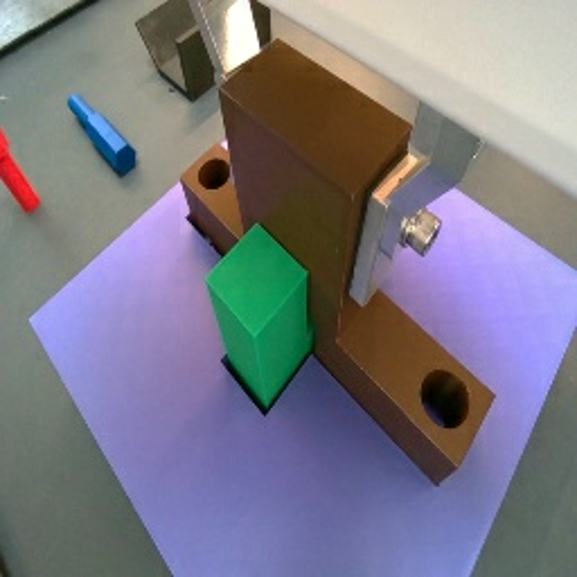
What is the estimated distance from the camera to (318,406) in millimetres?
175

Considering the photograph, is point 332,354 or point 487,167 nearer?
point 332,354

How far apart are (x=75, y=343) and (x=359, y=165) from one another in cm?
17.0

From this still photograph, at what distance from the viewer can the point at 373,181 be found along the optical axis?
0.365 feet

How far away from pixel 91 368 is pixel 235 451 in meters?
0.087

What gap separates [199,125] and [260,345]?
26.8 centimetres

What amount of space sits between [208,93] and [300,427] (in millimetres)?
304

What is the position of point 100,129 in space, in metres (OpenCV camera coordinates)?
(-0.169, -0.113, 0.326)

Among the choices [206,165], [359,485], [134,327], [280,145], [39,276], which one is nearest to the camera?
[280,145]

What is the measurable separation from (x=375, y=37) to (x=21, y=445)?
27.0cm

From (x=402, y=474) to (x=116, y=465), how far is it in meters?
0.134

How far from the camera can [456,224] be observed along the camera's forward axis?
21.8 cm

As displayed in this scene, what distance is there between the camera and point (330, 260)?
133 millimetres

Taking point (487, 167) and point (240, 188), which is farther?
point (487, 167)

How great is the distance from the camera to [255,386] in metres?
0.167

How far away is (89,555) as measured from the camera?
19.9cm

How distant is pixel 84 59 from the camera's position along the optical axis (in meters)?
0.413

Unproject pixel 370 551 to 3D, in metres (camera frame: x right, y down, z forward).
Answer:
(0.038, 0.082, 0.148)

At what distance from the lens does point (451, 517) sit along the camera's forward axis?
0.497ft

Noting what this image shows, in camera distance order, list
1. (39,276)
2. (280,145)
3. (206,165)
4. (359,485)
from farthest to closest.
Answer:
(39,276) → (206,165) → (359,485) → (280,145)

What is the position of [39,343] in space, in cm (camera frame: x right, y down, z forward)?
(-17.9, 2.9, 25.8)

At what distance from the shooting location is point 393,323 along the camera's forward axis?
172mm

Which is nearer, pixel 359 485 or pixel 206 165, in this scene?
pixel 359 485
